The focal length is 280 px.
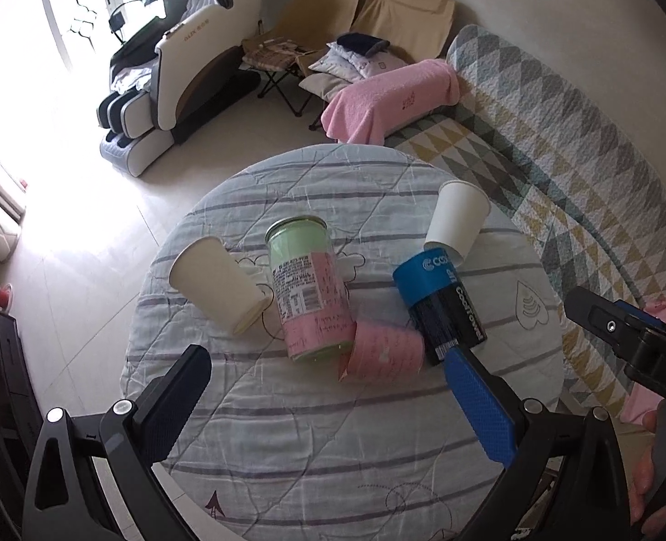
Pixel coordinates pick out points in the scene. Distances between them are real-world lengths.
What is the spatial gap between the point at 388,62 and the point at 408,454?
1.376m

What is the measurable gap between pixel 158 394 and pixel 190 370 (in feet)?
0.063

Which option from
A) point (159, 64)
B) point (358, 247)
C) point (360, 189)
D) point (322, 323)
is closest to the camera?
point (322, 323)

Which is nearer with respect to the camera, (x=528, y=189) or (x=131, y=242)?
(x=528, y=189)

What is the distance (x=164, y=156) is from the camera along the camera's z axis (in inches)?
53.15

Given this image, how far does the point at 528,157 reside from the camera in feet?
2.869

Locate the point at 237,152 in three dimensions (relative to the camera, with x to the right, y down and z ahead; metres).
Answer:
(-0.512, -0.636, 1.362)

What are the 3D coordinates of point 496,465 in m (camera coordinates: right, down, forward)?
(0.187, 0.221, 0.221)

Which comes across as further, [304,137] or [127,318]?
[304,137]

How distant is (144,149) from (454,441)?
5.675 feet

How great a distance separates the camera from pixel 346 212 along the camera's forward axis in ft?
1.138

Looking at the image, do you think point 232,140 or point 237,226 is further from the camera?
point 232,140

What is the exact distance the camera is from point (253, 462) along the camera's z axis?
0.727ft

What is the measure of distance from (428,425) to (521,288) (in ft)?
0.700

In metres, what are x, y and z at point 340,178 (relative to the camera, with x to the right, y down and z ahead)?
(0.011, -0.124, 0.368)

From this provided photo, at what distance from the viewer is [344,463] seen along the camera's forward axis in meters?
0.228

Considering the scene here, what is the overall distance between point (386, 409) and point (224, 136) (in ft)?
5.367

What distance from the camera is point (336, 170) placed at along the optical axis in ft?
1.230

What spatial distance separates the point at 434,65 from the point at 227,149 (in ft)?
3.706

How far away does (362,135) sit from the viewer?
2.596 feet

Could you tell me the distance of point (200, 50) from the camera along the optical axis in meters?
1.013

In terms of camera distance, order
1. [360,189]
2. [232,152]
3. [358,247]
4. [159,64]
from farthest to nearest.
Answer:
[232,152]
[159,64]
[360,189]
[358,247]

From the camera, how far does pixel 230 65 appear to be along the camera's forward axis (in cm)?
128.5
